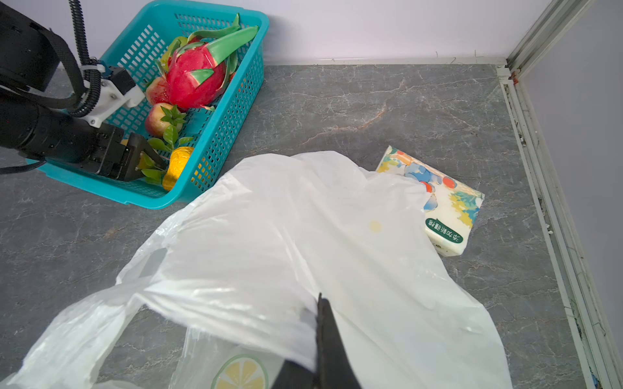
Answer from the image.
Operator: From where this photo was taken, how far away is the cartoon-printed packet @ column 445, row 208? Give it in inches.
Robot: 11.0 inches
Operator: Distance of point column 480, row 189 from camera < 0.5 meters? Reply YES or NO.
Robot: YES
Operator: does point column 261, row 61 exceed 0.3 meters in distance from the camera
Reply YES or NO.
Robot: YES
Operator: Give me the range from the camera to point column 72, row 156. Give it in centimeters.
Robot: 27.3 centimeters
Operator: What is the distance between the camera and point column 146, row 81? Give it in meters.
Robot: 0.428 meters
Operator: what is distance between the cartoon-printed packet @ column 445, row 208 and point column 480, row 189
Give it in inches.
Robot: 4.7 inches
